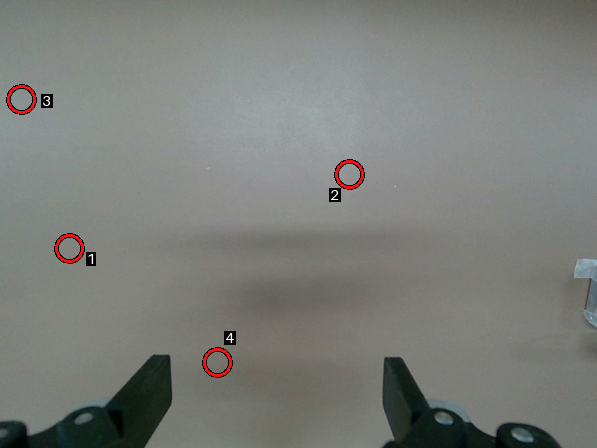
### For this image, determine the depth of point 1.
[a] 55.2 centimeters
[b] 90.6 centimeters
a

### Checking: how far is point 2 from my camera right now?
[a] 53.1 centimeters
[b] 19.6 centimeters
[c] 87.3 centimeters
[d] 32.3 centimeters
a

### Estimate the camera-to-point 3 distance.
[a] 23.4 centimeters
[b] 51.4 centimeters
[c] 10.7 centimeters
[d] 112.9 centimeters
b

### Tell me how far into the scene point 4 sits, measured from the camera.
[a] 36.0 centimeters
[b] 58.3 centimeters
b

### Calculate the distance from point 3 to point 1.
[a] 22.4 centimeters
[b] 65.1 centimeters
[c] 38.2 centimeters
a

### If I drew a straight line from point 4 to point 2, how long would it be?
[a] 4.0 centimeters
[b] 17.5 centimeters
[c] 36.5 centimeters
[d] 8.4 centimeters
c

